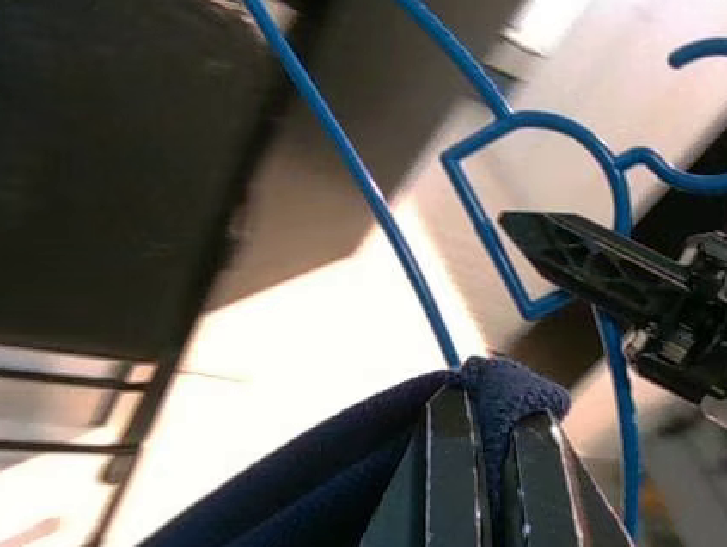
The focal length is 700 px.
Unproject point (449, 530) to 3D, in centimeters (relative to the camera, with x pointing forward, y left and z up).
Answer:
(7.1, -0.9, -2.7)

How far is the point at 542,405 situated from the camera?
0.301ft

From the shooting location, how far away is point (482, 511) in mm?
74

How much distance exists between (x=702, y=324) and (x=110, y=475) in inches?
36.06

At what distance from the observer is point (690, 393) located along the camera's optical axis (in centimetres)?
23.2

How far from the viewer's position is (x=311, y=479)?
0.128 metres

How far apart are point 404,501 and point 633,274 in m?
0.175

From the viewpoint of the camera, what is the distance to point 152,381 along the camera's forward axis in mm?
871

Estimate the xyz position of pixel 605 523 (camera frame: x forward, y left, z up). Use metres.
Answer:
(0.073, -0.026, -0.027)

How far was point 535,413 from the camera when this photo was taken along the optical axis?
8.9 cm

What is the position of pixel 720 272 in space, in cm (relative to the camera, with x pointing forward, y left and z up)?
(21.8, -11.6, 0.1)

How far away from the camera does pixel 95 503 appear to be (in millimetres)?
946

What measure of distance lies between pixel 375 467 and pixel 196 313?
2.497ft

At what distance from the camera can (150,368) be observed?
2.882 feet

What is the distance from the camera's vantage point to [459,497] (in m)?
0.075
